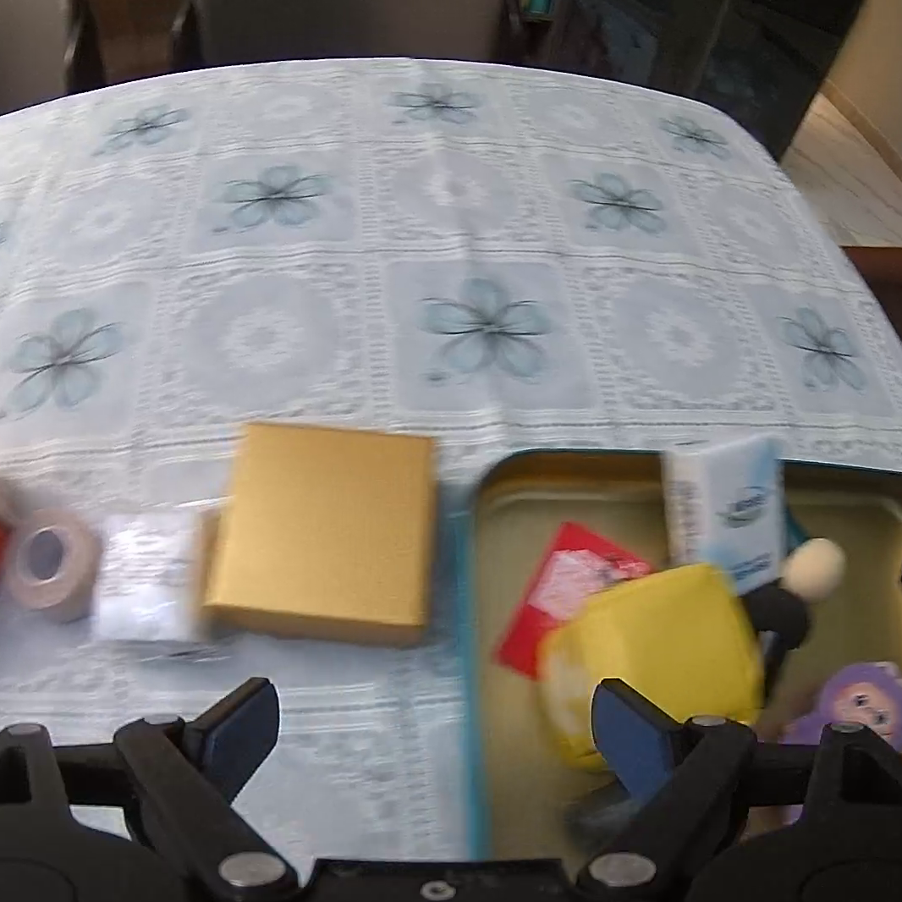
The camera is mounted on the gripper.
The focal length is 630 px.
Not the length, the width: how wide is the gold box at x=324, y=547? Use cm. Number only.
8.9
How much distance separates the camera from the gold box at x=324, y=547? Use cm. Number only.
25.1
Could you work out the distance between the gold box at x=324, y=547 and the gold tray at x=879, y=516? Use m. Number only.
0.330
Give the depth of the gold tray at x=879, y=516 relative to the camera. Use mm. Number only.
325
